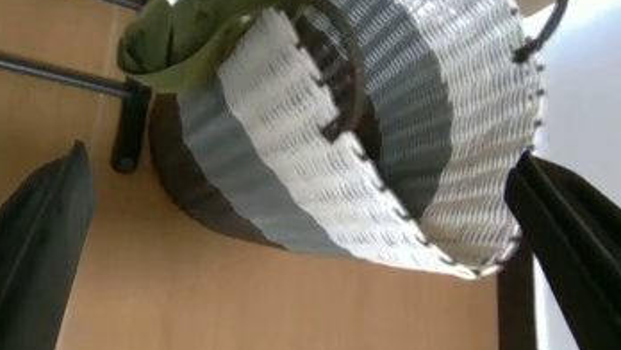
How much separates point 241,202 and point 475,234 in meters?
0.25

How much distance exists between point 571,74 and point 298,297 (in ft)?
2.05

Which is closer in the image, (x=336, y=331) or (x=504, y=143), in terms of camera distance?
(x=504, y=143)

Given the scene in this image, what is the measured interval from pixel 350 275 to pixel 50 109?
0.52m

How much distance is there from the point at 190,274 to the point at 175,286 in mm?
27

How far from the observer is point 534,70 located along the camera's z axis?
64.1 cm

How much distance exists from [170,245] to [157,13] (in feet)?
1.36

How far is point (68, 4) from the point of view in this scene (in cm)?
79.4

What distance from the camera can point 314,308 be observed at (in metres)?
0.90

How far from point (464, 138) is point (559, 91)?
470mm

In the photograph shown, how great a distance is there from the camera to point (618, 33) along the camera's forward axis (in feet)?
3.26

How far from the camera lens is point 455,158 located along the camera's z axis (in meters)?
0.72

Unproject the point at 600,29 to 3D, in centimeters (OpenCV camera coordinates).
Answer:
(48.9, -24.5, 102.5)

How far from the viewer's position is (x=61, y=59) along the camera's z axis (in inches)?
30.82

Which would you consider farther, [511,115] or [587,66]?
[587,66]

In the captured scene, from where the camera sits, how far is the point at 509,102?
67.4cm

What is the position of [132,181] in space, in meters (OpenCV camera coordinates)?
(-0.248, 0.009, 0.791)

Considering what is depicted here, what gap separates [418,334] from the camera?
0.98 m

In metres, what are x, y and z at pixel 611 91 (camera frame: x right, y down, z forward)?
(0.491, -0.135, 0.991)

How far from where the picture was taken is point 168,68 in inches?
19.61
